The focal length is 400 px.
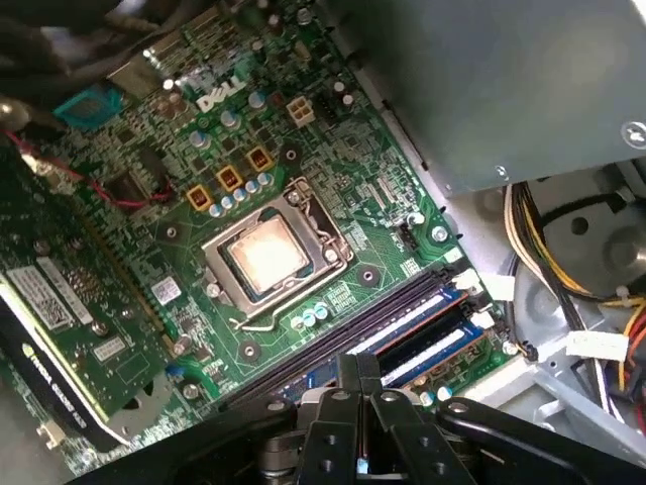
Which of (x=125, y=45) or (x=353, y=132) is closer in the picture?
(x=125, y=45)

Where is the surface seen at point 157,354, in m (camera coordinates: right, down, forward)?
(-0.080, 0.052, 0.191)

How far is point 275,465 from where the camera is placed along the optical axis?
10.2cm

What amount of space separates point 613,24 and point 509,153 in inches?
2.37

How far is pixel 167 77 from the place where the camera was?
0.205 meters

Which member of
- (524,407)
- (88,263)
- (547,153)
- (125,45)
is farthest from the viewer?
(524,407)

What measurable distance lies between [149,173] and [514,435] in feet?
0.641

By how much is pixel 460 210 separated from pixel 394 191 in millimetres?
41

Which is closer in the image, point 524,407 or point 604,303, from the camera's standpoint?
point 604,303

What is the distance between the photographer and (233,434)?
95mm

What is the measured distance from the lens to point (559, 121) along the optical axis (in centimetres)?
9.9

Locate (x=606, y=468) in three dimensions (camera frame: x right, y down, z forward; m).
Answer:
(0.058, 0.045, 0.080)

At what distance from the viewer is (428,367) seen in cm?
18.4

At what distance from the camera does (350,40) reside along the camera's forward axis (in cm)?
20.8

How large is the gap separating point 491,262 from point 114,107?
0.215 meters

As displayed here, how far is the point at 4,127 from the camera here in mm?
184

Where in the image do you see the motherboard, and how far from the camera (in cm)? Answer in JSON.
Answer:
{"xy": [333, 254], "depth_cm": 20.9}

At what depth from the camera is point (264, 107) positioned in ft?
0.672
